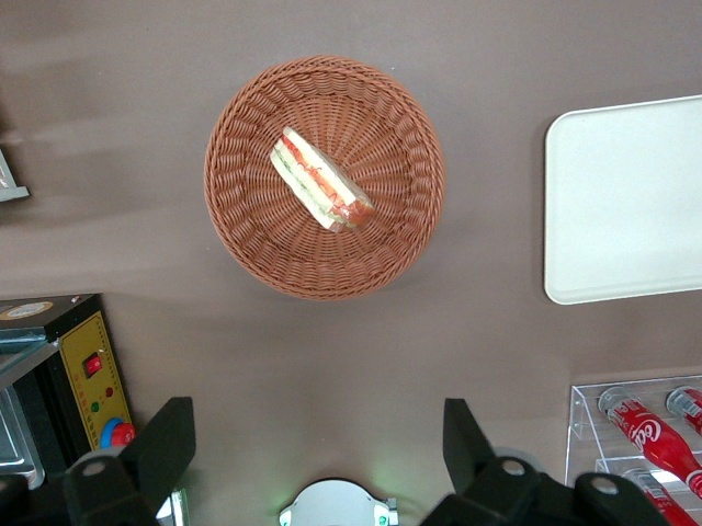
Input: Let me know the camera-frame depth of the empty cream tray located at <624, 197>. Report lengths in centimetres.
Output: 57.4 cm
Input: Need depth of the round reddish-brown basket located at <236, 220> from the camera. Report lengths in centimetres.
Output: 54.9 cm
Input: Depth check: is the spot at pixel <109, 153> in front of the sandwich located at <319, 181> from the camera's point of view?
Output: no
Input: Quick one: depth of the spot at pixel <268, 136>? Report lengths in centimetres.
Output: 53.8 cm
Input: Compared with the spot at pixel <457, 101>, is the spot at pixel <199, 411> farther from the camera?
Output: yes
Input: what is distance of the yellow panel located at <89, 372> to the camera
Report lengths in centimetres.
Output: 58.0 cm
